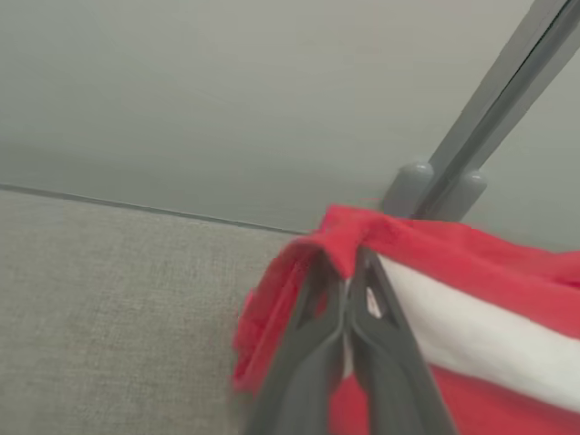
closest to lens, pixel <411, 48> or pixel <123, 129> = pixel <411, 48>
pixel <470, 175> ↔ pixel <407, 2> distance (m) = 0.22
pixel <478, 46> z-depth (m) = 0.33
real distance pixel <411, 48> to pixel <478, 46> (m) = 0.05
closest between pixel <428, 406> and pixel <470, 175> = pixel <428, 406>
shallower of pixel <407, 2> and pixel <44, 420> = pixel <44, 420>
